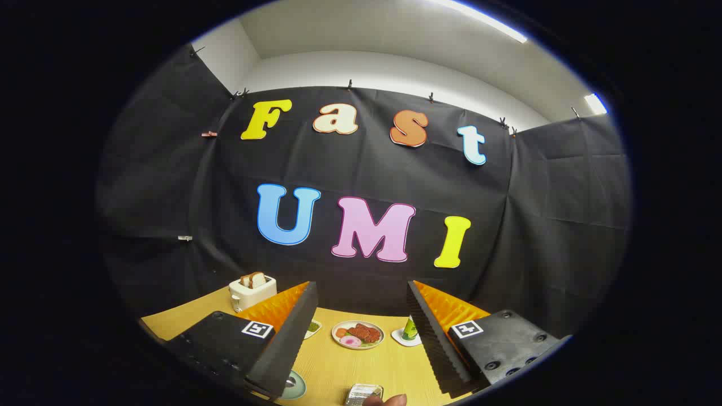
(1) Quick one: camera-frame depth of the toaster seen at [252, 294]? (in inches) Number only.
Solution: 20.7
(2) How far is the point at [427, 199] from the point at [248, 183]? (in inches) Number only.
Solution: 34.3
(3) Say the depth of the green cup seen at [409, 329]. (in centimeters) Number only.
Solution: 48.1
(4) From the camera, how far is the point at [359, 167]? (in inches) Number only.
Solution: 31.9
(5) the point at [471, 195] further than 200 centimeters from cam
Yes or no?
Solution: No
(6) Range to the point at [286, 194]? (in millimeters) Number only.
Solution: 810
